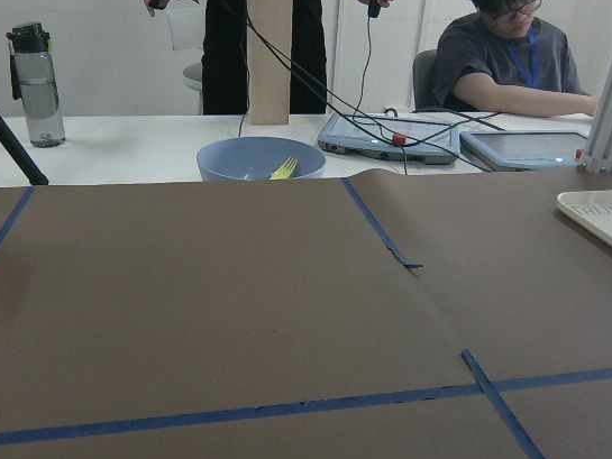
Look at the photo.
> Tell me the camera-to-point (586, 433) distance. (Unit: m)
0.344m
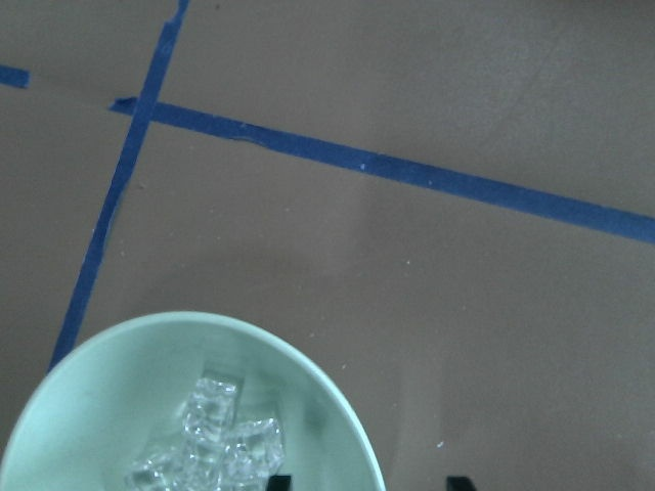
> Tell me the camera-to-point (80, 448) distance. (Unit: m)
0.187m
